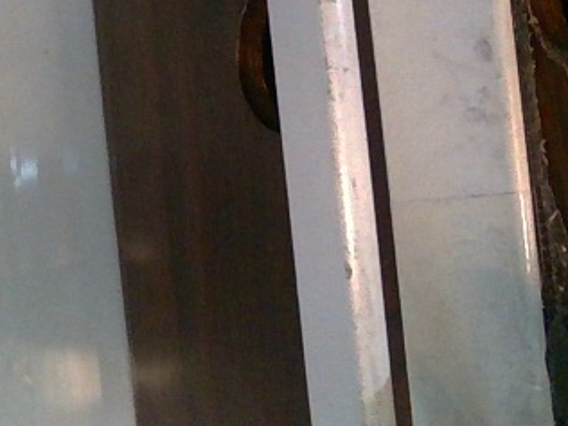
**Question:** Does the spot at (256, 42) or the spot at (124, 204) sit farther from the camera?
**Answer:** the spot at (124, 204)

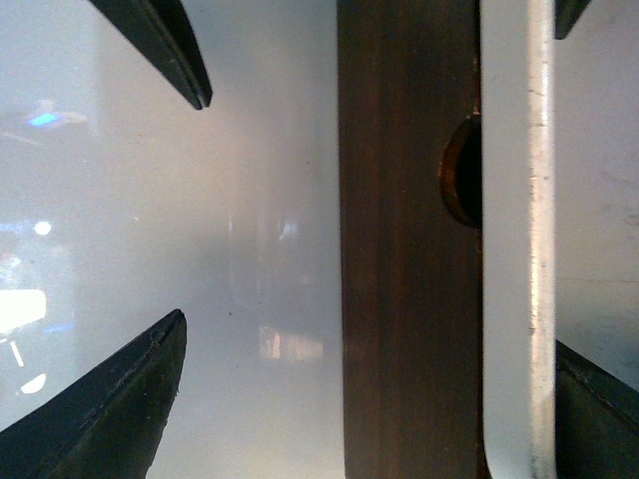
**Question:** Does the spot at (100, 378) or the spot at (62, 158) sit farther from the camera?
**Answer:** the spot at (62, 158)

